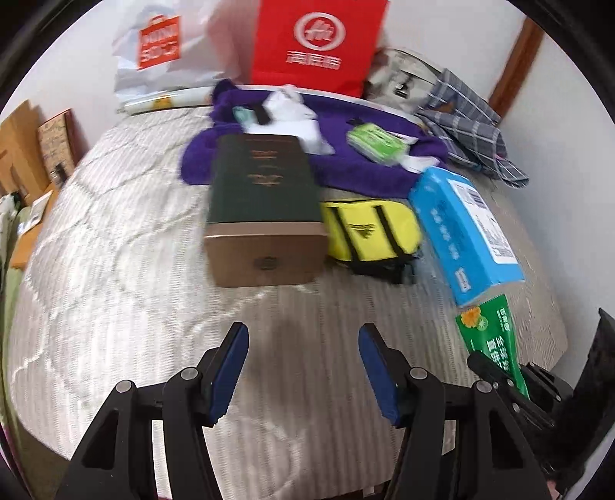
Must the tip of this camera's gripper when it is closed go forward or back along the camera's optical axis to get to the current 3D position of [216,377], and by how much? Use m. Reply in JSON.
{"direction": "back", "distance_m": 0.055}

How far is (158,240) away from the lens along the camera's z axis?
0.612ft

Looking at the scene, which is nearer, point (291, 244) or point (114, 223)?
point (291, 244)

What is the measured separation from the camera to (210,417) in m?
0.062

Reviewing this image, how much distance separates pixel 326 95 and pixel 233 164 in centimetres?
29.6

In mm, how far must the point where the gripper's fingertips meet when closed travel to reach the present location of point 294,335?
44

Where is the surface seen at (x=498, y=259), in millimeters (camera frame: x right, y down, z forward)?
(190, -7, 173)

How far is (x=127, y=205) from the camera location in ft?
0.649

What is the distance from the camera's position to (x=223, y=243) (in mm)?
130

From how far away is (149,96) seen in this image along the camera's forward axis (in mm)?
274

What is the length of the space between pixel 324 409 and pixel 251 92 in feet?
1.415

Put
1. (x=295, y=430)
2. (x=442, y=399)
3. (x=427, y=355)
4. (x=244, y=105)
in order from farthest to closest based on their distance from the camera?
1. (x=244, y=105)
2. (x=427, y=355)
3. (x=295, y=430)
4. (x=442, y=399)

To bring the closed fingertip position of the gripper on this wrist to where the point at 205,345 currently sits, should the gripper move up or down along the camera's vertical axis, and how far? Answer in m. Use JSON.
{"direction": "down", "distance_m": 0.021}

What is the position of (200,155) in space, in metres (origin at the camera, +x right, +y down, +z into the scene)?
(-0.104, -0.112, 0.203)

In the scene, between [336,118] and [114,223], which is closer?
[114,223]

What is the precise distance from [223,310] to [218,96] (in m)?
0.334

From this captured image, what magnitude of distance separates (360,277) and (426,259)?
0.298 feet

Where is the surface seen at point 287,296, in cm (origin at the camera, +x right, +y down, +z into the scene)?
(-1.3, 2.3, 18.4)

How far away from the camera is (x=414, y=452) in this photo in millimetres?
43

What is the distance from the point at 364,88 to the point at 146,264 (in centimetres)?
53.9

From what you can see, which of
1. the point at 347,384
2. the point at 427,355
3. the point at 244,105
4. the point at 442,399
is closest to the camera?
the point at 442,399

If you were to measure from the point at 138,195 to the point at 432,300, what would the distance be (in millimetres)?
332

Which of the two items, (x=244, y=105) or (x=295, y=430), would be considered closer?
(x=295, y=430)

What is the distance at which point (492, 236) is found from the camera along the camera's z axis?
0.190m

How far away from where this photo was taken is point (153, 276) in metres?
0.169

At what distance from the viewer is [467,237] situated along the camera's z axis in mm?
188

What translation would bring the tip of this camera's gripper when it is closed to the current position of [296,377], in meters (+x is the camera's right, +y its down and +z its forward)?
(-0.005, 0.043, 0.025)
